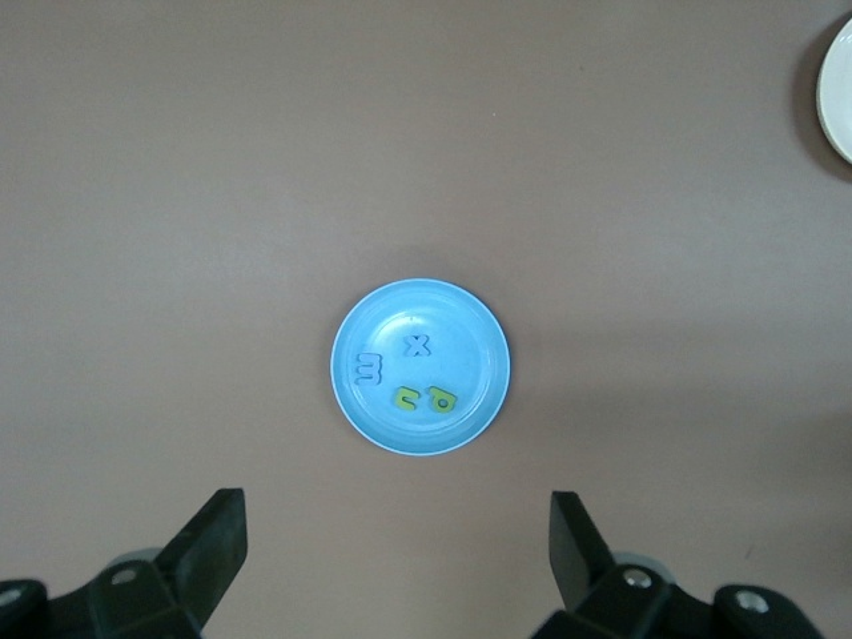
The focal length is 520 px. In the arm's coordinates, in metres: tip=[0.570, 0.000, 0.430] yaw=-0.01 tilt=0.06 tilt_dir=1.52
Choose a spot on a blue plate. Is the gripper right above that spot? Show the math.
Blue plate: at (421, 349)
Where the gripper would land: (421, 367)
Offset right in the picture ≈ 0.000 m
Offset up in the picture ≈ 0.020 m
Picture right, in the arm's axes = (cos(yaw), sin(yaw)) = (cos(-0.01), sin(-0.01)) = (1.000, -0.010)
Picture up, in the arm's axes = (-sin(yaw), cos(yaw)) = (0.010, 1.000)
Move = offset right * picture right + offset up * picture up = 0.000 * (1.000, -0.010) + 0.020 * (0.010, 1.000) = (0.000, 0.020) m
New position = tip + move = (0.570, 0.000) + (0.000, 0.020) = (0.570, 0.020) m
Distance to move = sqrt(0.000^2 + 0.020^2) = 0.02000 m
Lined up (within 0.02 m)? 0.02000 >= 0.02, so no
